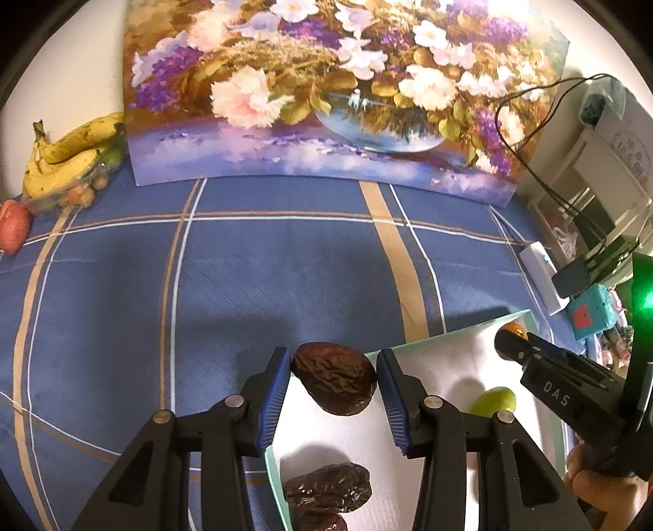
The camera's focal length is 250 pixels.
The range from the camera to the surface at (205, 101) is 0.18m.
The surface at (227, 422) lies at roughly 0.06m from the camera.
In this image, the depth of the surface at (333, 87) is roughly 0.20m.
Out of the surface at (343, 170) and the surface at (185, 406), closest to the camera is the surface at (185, 406).
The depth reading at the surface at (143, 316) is 0.16m.
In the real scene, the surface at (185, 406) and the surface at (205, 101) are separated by 0.28m, point to point.
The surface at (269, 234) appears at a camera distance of 0.23m.
